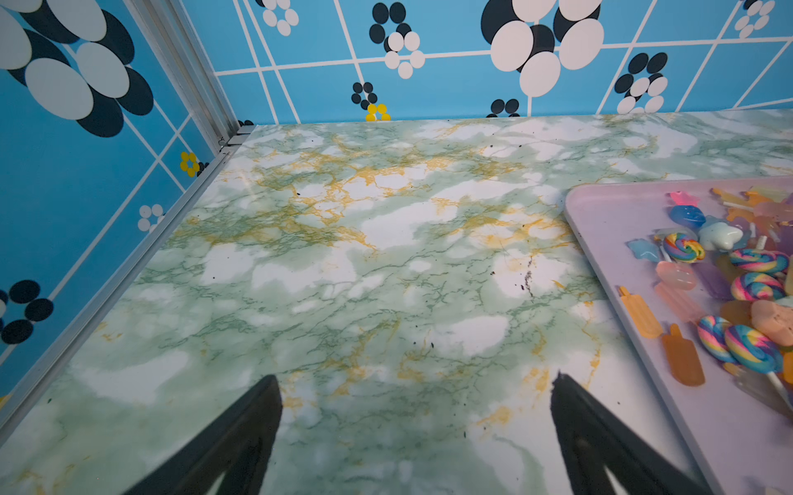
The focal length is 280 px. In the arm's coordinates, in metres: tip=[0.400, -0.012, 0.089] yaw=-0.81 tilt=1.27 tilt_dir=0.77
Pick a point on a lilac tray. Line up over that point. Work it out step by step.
Lilac tray: at (736, 434)
Spot straight below the gripper: (414, 445)
Error right in the picture ≈ 0.172 m
Error up in the picture ≈ 0.002 m
Picture right, in the arm's axes = (cos(yaw), sin(yaw)) = (cos(-0.81), sin(-0.81)) = (0.689, -0.724)
Picture up, in the arm's axes = (-sin(yaw), cos(yaw)) = (0.724, 0.689)
Move = error right · picture right + error up · picture up = 0.172 · (0.689, -0.724) + 0.002 · (0.724, 0.689) = (0.120, -0.123) m
Goal = tip + move = (0.400, -0.012) + (0.120, -0.123) = (0.520, -0.135) m
Distance to move = √(0.120² + (-0.123)²) = 0.172 m
Lined up to begin with (within 0.02 m)? 0.172 ≥ 0.02, so no
